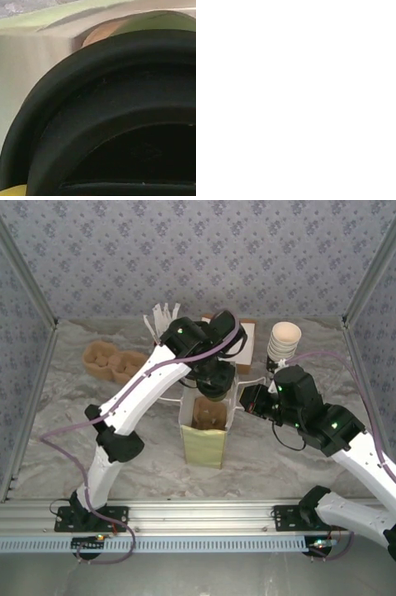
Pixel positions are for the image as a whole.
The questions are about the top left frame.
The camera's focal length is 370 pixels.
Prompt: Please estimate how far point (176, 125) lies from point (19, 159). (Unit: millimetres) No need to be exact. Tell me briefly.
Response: Estimated: 42 mm.

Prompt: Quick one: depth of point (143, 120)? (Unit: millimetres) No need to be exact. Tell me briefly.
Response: Close to 74 mm.

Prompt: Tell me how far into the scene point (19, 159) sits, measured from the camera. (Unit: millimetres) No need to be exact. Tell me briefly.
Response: It's roughly 99 mm from the lens.

